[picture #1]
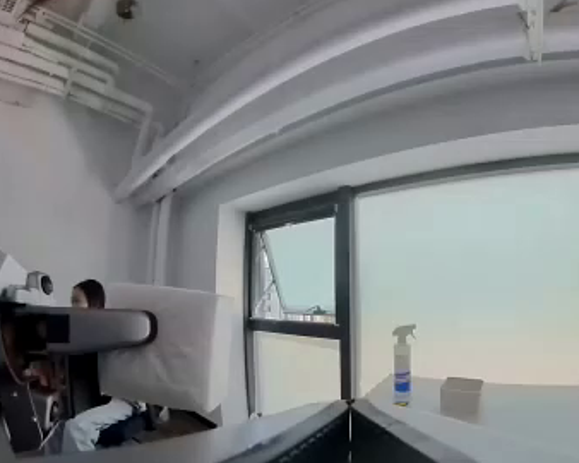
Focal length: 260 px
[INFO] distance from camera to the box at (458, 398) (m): 0.5
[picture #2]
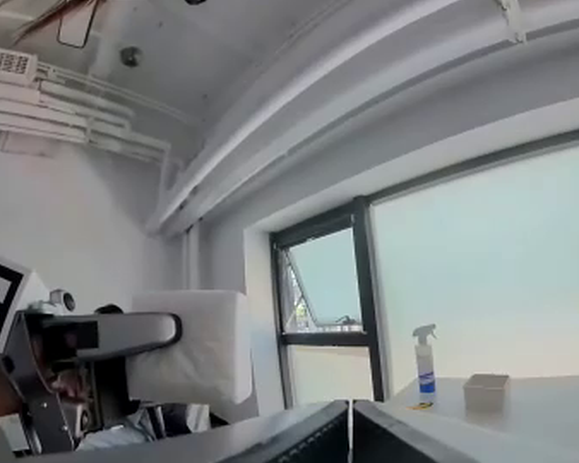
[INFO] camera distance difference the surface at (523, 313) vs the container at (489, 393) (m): 0.4
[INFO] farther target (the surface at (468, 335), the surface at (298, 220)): surface at (298, 220)
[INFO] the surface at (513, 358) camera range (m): 0.8
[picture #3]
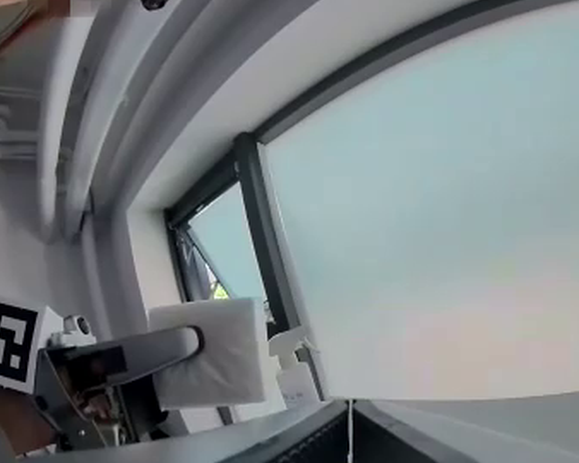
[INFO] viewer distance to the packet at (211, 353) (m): 0.2
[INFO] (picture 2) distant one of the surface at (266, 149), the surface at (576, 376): surface at (266, 149)
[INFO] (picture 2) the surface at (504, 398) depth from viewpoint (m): 0.4
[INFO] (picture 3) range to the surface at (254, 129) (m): 1.2
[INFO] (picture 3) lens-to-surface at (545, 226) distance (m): 0.5
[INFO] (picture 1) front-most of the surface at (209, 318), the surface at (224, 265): surface at (209, 318)
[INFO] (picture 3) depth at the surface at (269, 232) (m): 1.1
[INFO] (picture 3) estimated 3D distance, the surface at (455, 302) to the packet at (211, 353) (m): 0.8
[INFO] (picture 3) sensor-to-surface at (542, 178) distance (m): 0.5
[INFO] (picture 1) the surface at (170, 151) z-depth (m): 1.6
